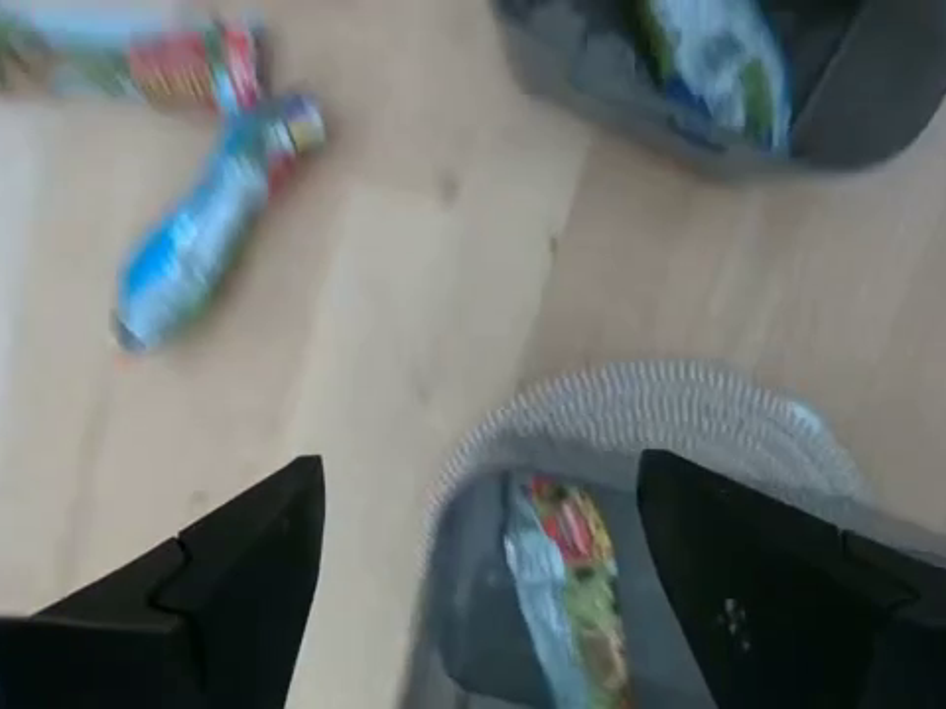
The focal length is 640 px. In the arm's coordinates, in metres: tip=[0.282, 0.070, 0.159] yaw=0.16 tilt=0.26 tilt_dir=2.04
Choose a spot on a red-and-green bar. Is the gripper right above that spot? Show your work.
Red-and-green bar: pixel (560, 572)
Where the gripper would land: (476, 367)
Gap right in the picture ~ 0.035 m
Gap up in the picture ~ -0.081 m
Picture right, in the arm's axes = (cos(yaw), sin(yaw)) = (cos(0.16), sin(0.16)) = (0.987, 0.159)
Picture up, in the arm's axes = (-sin(yaw), cos(yaw)) = (-0.159, 0.987)
Move = gap right * picture right + gap up * picture up = 0.035 * (0.987, 0.159) + (-0.081) * (-0.159, 0.987) = (0.047, -0.074) m
Target = tip + move = (0.282, 0.070) + (0.047, -0.074) = (0.329, -0.004) m
Distance to move = sqrt(0.047**2 + (-0.074)**2) = 0.088 m
Lined up (within 0.02 m)? 0.088 >= 0.02, so no
